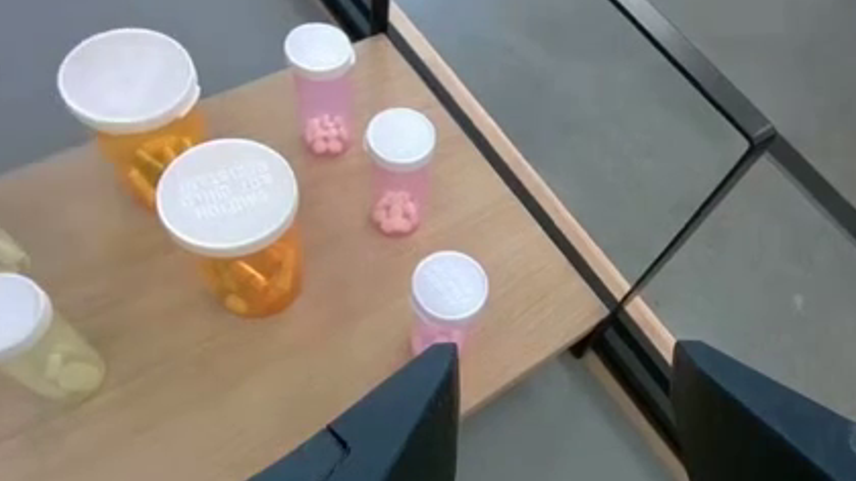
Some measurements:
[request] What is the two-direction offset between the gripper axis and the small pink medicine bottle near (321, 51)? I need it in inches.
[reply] Go 3.4 in left and 1.7 in up.
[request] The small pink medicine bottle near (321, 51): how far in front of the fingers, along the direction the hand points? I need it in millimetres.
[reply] The small pink medicine bottle near (321, 51): 183 mm.
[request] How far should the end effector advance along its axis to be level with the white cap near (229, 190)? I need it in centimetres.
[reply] Around 12.4 cm forward.
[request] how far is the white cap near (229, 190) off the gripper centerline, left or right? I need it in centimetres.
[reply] Something like 10.6 cm left.
